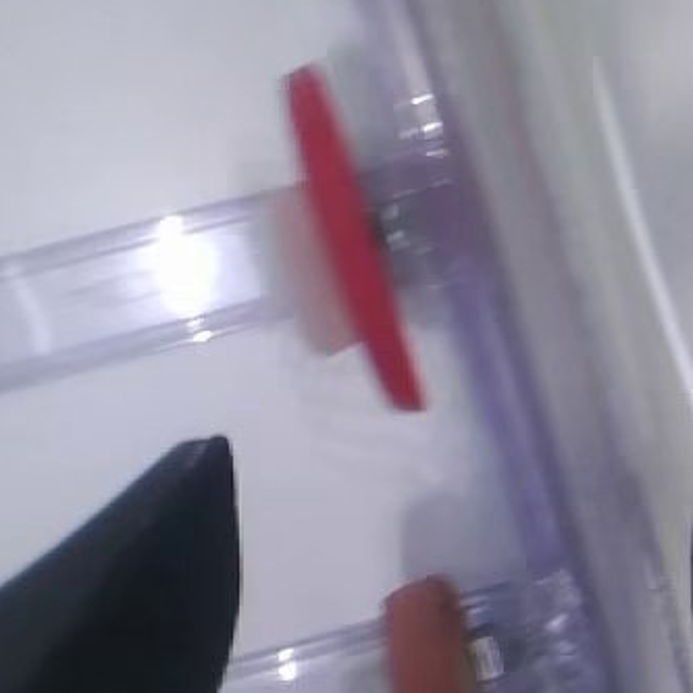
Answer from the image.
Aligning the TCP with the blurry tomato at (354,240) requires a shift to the left.
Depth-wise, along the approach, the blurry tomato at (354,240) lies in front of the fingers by 8 centimetres.
